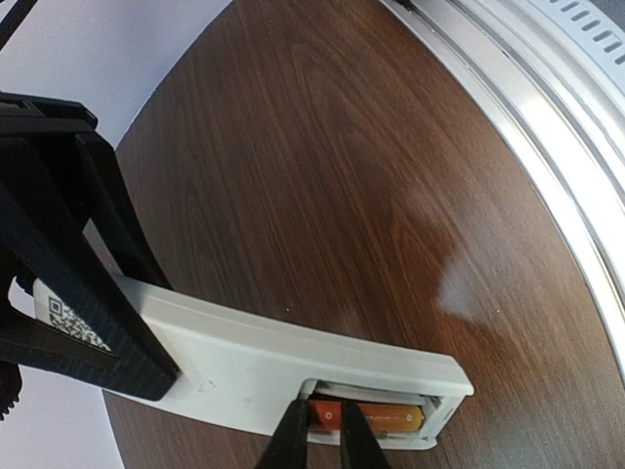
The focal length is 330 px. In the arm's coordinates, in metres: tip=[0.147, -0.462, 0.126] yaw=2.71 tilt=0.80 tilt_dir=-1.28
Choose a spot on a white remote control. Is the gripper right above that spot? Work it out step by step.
White remote control: pixel (254, 362)
Spot straight below the gripper: (324, 414)
Error right in the image ≈ -0.009 m
Error up in the image ≈ 0.020 m
Image right, in the arm's axes = (cos(yaw), sin(yaw)) = (cos(2.71), sin(2.71)) = (-0.908, 0.418)
Image up, in the arm's axes = (-sin(yaw), cos(yaw)) = (-0.418, -0.908)
Move = error right × image right + error up × image up = -0.009 × (-0.908, 0.418) + 0.020 × (-0.418, -0.908) = (0.000, -0.022) m
Goal = tip + move = (0.147, -0.462) + (0.000, -0.022) = (0.147, -0.484) m
Length of the move = √(0.000² + (-0.022)²) = 0.022 m
Lined up (within 0.02 m)? 0.022 ≥ 0.02, so no
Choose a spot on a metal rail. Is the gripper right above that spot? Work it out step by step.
Metal rail: pixel (547, 127)
Spot straight below the gripper: (324, 414)
Error right in the image ≈ 0.085 m
Error up in the image ≈ 0.133 m
Image right, in the arm's axes = (cos(yaw), sin(yaw)) = (cos(2.71), sin(2.71)) = (-0.908, 0.418)
Image up, in the arm's axes = (-sin(yaw), cos(yaw)) = (-0.418, -0.908)
Move = error right × image right + error up × image up = 0.085 × (-0.908, 0.418) + 0.133 × (-0.418, -0.908) = (-0.133, -0.085) m
Goal = tip + move = (0.147, -0.462) + (-0.133, -0.085) = (0.014, -0.547) m
Length of the move = √((-0.133)² + (-0.085)²) = 0.158 m
Lined up (within 0.02 m)? 0.158 ≥ 0.02, so no
